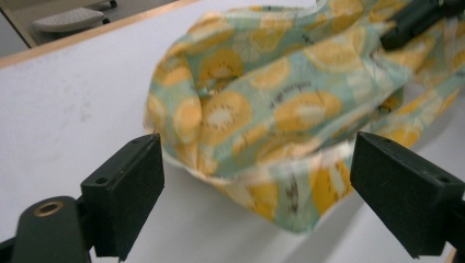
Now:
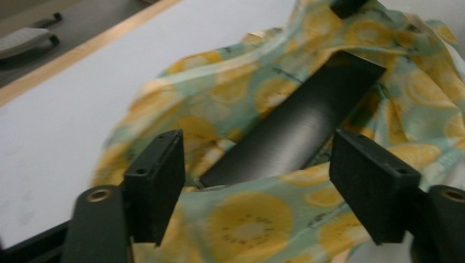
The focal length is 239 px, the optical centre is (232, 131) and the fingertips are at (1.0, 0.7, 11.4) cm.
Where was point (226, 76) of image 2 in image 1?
[267, 24]
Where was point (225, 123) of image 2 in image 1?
[252, 65]
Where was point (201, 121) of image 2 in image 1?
[236, 57]
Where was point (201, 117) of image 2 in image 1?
[237, 54]
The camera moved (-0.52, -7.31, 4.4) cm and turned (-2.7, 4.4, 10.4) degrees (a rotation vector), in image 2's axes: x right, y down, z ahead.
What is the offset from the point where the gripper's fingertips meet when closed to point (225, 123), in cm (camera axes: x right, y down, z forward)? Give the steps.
Match in image 1: (252, 65)
Lens distortion: small
With the camera's turn undone = (252, 65) rotated by (2.7, -4.4, -10.4) degrees = (220, 52)
Shift in y = 52 - 123 = -71 px
Pixels from centre = 52 - 131 = -79 px
Depth = (focal length · move down - pixels from centre · move ahead) / shift = (239 · (-7.31) - (-79) · 4.4) / (-71) = (-1747.09 - (-347.6)) / (-71) = -1399.49 / (-71) = 19.7 cm
Right of the camera = (x - centre x) · depth / focal length = (225 - 232) · 19.7 / 239 = -0.6 cm
Down from the camera = (y - centre y) · depth / focal length = (123 - 131) · 19.7 / 239 = -0.7 cm
From the fingertips = (right, down, depth) - fingertips = (-0.6, -0.7, 19.7) - (1.0, 0.7, 11.4) = (-1.6, -1.4, 8.3) cm
Is that point where the fingertips would close? no
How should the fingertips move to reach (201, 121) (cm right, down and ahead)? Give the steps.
Match in image 1: (236, 57)
Lens distortion: small
With the camera's turn undone = (236, 57) rotated by (2.7, -4.4, -10.4) degrees = (203, 46)
Shift in y = 46 - 121 = -75 px
Pixels from centre = 46 - 131 = -85 px
Depth = (focal length · move down - pixels from centre · move ahead) / shift = (239 · (-7.31) - (-85) · 4.4) / (-75) = (-1747.09 - (-374)) / (-75) = -1373.09 / (-75) = 18.3 cm
Right of the camera = (x - centre x) · depth / focal length = (201 - 232) · 18.3 / 239 = -2.4 cm
Down from the camera = (y - centre y) · depth / focal length = (121 - 131) · 18.3 / 239 = -0.8 cm
From the fingertips = (right, down, depth) - fingertips = (-2.4, -0.8, 18.3) - (1.0, 0.7, 11.4) = (-3.4, -1.5, 6.9) cm
Is that point where the fingertips would close? no
